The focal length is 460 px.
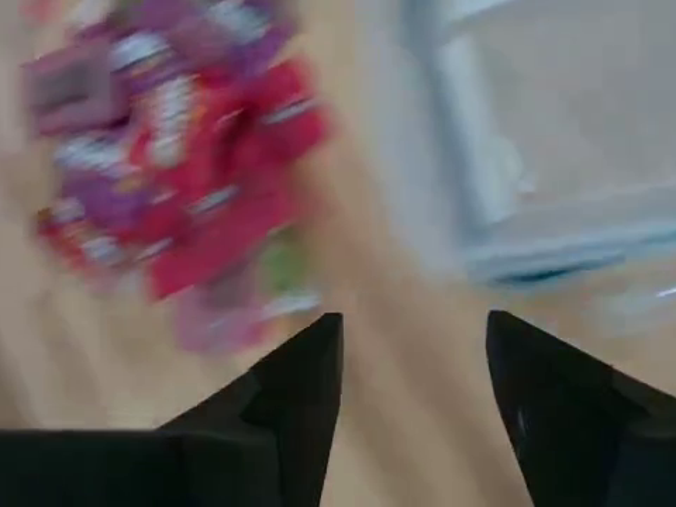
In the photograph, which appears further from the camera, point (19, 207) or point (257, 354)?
point (19, 207)

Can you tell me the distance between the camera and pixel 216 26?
27.2cm

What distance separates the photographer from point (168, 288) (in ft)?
0.91

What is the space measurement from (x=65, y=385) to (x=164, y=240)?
0.521 ft

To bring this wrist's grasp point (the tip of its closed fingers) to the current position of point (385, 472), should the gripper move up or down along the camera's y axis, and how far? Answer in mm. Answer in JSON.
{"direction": "down", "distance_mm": 103}

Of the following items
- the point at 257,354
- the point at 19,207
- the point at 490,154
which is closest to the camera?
the point at 490,154

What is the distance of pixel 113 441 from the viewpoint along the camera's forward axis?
0.117ft

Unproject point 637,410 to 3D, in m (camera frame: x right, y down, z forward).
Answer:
(0.040, 0.021, 0.058)

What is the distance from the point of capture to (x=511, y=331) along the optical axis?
9.0cm

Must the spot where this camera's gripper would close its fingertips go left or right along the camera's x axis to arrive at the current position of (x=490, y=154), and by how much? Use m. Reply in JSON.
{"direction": "right", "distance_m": 0.059}

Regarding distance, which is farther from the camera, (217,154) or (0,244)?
(0,244)

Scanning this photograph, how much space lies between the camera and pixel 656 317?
203 mm

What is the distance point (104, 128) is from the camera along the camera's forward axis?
297 mm

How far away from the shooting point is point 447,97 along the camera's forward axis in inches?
9.37

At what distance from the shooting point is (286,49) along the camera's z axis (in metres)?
0.27

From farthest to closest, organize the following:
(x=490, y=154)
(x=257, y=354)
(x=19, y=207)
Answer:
(x=19, y=207)
(x=257, y=354)
(x=490, y=154)

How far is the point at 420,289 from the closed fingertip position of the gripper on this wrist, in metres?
0.14

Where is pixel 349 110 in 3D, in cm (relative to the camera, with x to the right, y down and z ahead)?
(0.7, -8.0, 25.8)

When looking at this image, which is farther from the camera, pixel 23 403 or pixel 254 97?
pixel 23 403

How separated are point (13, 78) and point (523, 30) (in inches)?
14.00

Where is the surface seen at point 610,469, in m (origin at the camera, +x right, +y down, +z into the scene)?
(0.036, 0.029, 0.058)

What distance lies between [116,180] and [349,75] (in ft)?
0.50

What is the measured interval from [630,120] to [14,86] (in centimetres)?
40.8

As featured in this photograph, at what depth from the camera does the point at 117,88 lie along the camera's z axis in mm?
293

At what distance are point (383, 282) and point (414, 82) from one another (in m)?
0.11

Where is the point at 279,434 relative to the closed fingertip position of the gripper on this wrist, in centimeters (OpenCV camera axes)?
(-2.7, 0.4, -4.9)
